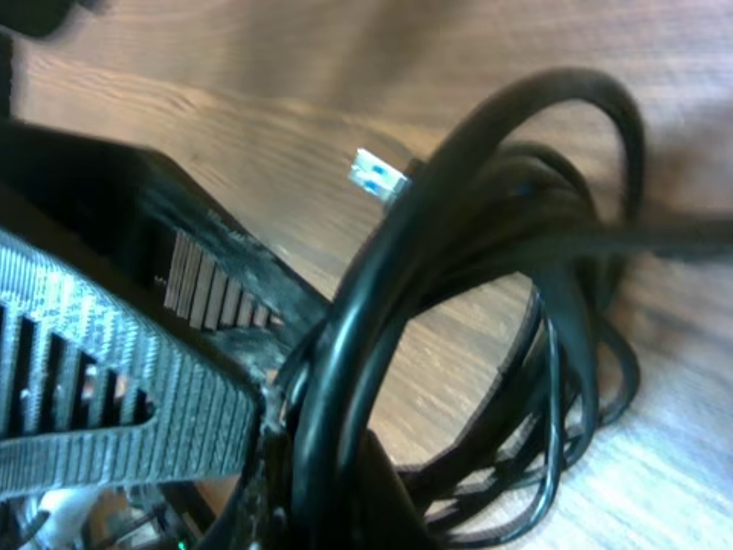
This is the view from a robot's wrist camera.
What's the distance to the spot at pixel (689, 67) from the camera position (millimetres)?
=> I'd estimate 136 mm.
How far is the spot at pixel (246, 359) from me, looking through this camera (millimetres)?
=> Somewhere near 125 mm.
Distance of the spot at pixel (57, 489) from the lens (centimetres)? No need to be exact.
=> The depth is 7 cm.
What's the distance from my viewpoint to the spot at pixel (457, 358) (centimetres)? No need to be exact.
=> The camera is 21 cm from the spot at pixel (457, 358).
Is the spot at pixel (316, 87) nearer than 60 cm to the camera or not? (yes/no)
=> yes
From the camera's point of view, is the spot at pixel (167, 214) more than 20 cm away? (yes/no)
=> no
